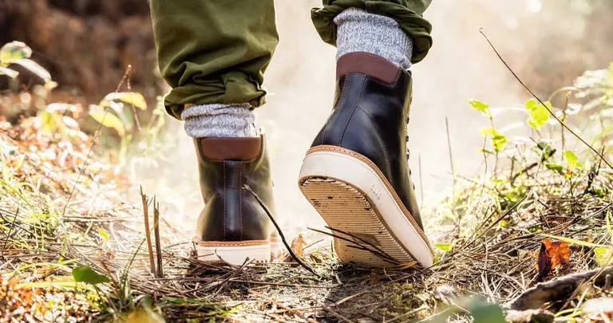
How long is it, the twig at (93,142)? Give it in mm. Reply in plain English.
It's 225 millimetres long.
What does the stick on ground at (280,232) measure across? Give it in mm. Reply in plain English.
Best guess: 5 millimetres.
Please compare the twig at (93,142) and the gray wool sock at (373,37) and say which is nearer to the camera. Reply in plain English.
It's the gray wool sock.
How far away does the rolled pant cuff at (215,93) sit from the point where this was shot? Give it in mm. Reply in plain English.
I'd estimate 1013 millimetres.
